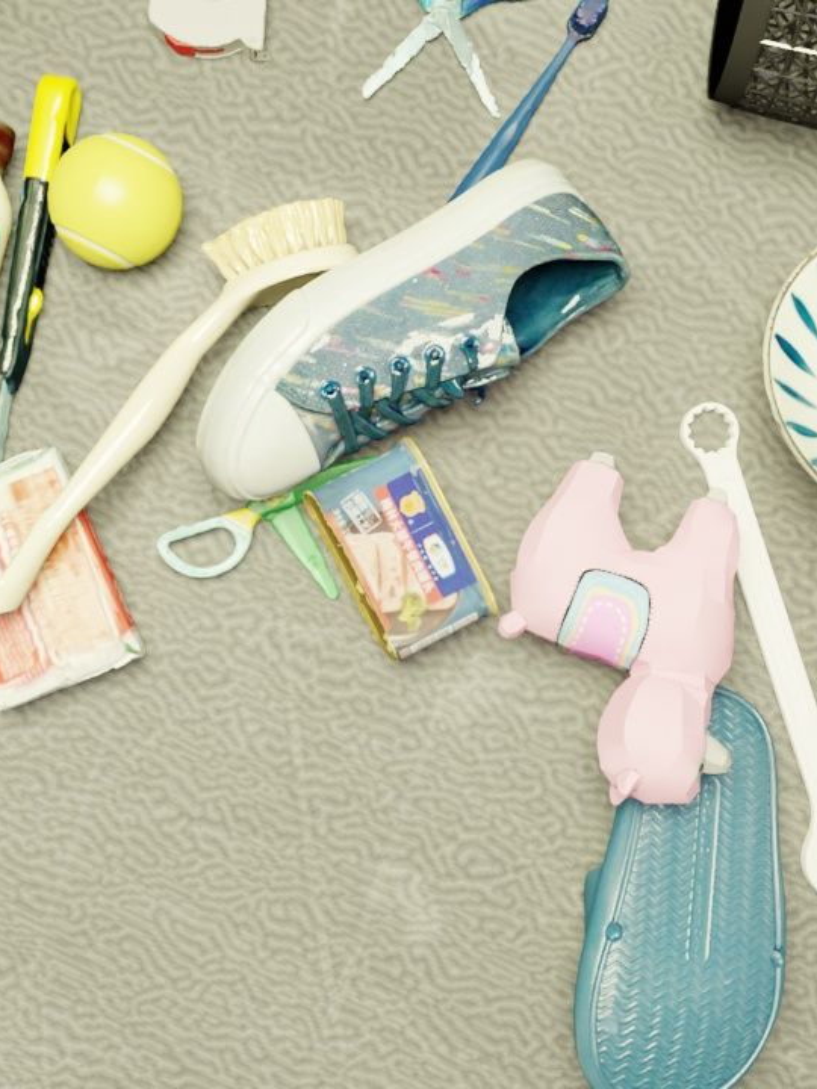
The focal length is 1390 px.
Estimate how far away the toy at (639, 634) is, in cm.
67.3
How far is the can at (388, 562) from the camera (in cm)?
68.9
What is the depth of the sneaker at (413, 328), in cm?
66.4
